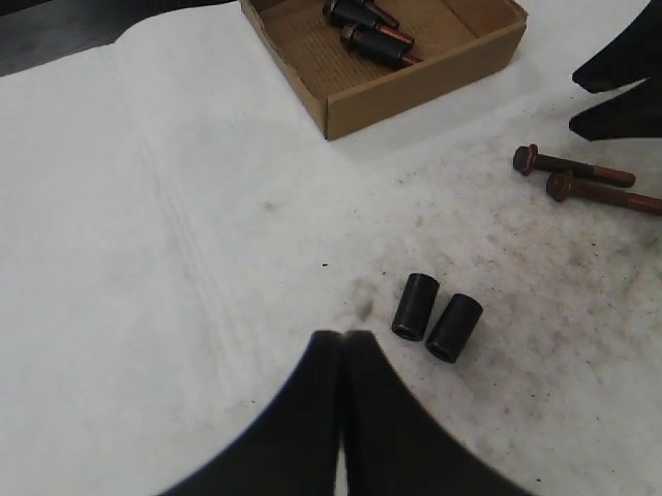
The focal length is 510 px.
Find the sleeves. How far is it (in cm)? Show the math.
Location: (418, 306)
Endpoints: (405, 338), (426, 275)
Span in the image = sqrt((426 - 405)**2 + (338 - 275)**2) = 66 px
Physical span ~ 3.6 cm
Distance = focal length * physical span / span in the image = 510 * 3.6 / 66 = 27.8 cm
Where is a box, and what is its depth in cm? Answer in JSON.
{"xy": [429, 85], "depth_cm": 34.9}
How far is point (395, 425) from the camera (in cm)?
7.8
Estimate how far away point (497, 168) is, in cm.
33.7
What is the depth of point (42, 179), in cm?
33.5
